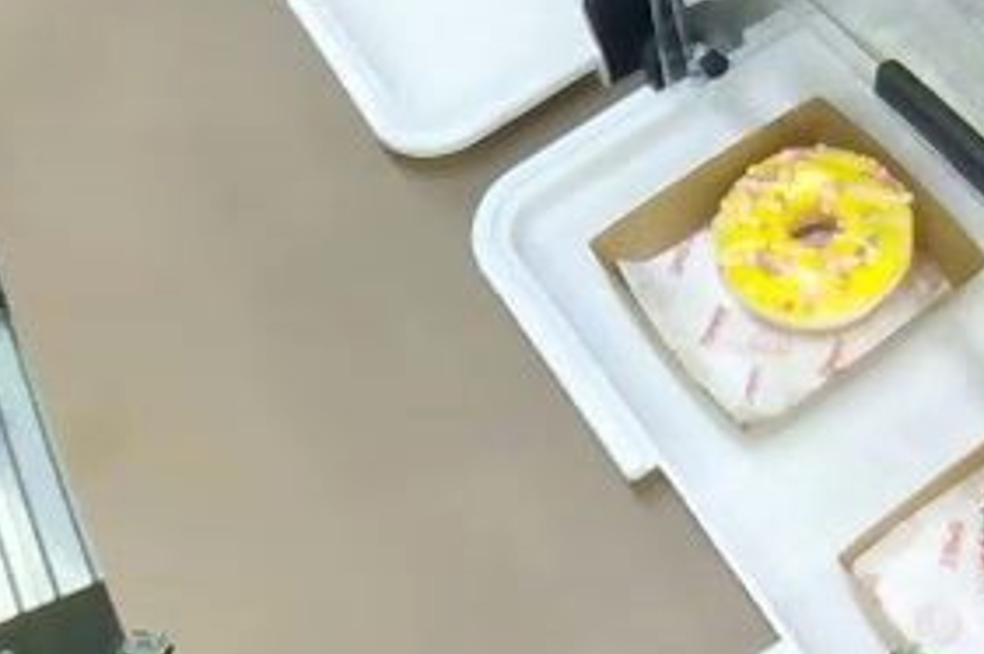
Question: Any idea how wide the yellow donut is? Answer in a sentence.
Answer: The yellow donut measures 9.3 cm across.

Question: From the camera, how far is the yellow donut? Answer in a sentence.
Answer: From where the picture was taken, the yellow donut is about 57.8 cm away.

